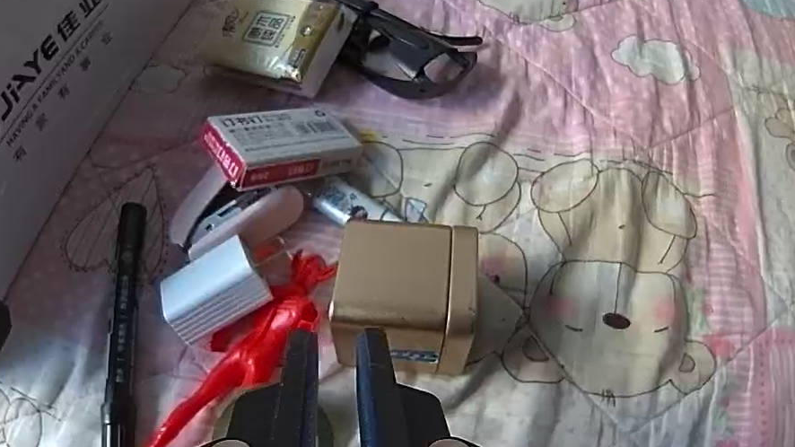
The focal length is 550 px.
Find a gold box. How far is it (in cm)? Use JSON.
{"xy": [407, 277], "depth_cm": 19.6}
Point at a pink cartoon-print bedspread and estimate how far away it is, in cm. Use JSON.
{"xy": [712, 131], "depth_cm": 27.4}
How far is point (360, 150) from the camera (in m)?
0.270
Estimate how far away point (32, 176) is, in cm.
26.5
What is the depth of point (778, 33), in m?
0.320
